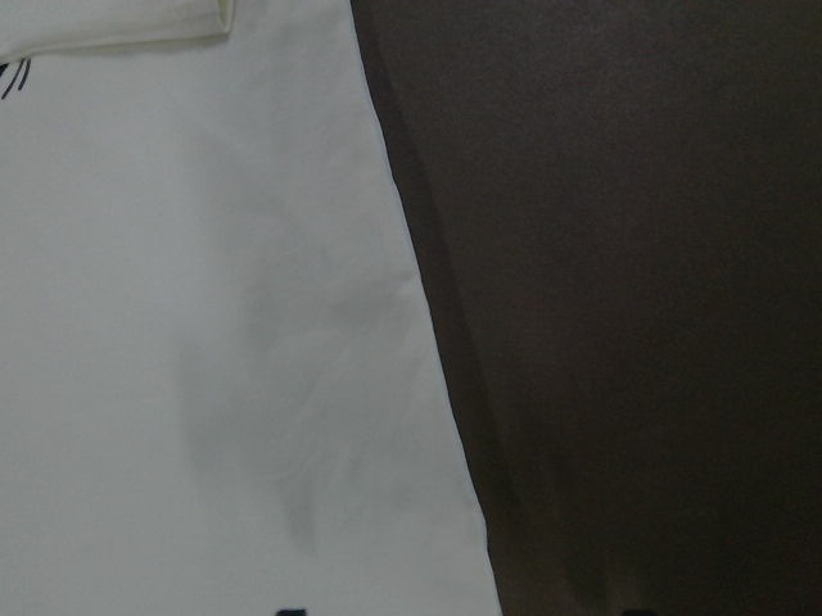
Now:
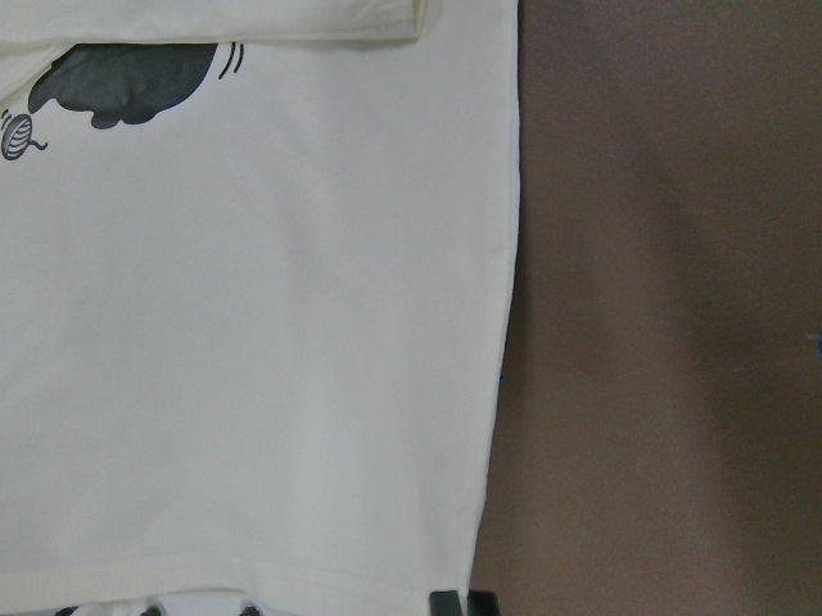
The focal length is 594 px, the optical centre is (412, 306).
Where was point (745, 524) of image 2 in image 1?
out of view
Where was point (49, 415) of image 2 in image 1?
out of view
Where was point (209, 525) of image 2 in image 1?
out of view
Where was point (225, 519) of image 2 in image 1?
out of view
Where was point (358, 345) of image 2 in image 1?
out of view
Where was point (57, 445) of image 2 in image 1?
out of view
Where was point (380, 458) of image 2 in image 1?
out of view
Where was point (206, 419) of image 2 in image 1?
out of view
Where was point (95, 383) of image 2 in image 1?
out of view
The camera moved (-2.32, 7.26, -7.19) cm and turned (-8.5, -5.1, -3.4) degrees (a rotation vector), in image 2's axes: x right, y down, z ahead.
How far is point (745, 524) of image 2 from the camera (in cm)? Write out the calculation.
Same point in image 1: out of view, so can't triangulate
Estimated depth ≈ 21.9 cm
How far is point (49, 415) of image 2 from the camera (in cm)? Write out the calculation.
Same point in image 1: out of view, so can't triangulate
Estimated depth ≈ 33.6 cm
